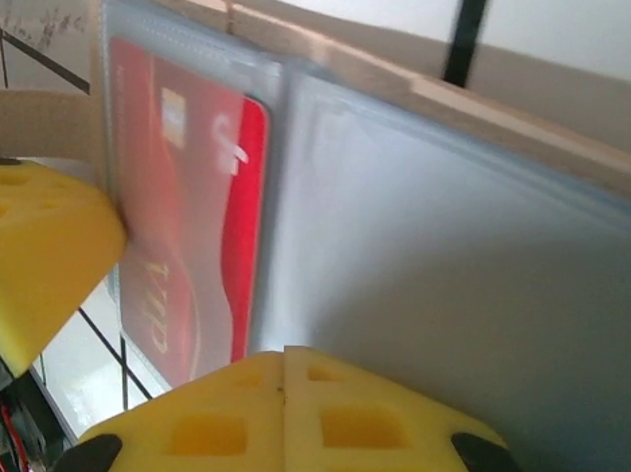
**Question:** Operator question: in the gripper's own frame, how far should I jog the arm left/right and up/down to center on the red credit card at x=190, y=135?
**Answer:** left: 1.8 cm; up: 3.4 cm

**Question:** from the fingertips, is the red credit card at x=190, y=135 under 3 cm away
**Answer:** nope

